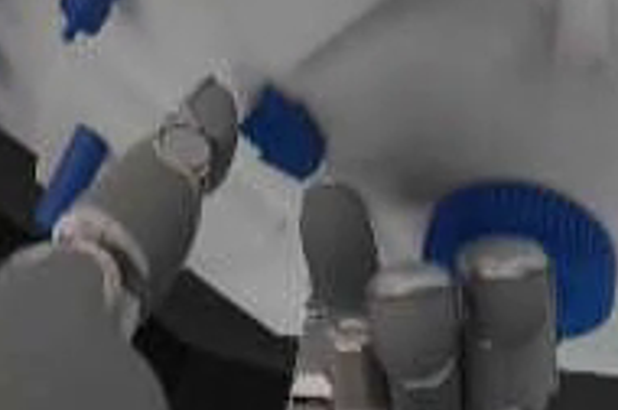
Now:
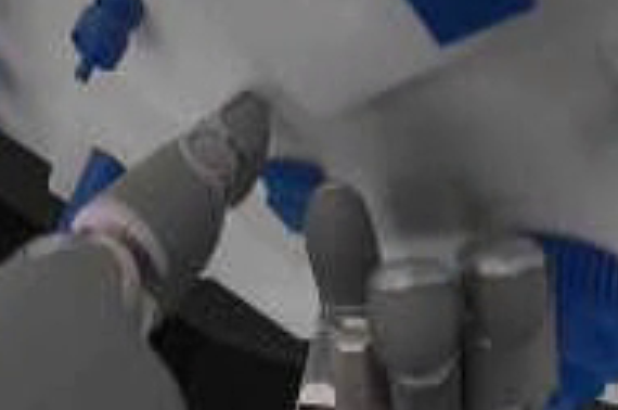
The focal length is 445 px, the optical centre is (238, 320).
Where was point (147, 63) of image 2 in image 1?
[129, 34]
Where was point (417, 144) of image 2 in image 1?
[372, 96]
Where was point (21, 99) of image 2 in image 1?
[11, 83]
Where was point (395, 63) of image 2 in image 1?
[343, 4]
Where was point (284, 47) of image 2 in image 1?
[246, 2]
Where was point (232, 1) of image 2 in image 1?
out of view
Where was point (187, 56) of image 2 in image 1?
[164, 25]
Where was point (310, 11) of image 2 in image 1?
out of view
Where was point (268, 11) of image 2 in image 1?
out of view
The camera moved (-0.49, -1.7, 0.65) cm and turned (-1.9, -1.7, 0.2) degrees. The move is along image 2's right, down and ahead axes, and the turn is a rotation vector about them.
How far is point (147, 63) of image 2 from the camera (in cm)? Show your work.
In image 1: (129, 34)
Lens distortion: too large to triangulate
Depth ~ 12.2 cm
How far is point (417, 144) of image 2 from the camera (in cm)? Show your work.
In image 1: (372, 96)
Lens distortion: too large to triangulate
Depth ~ 9.9 cm
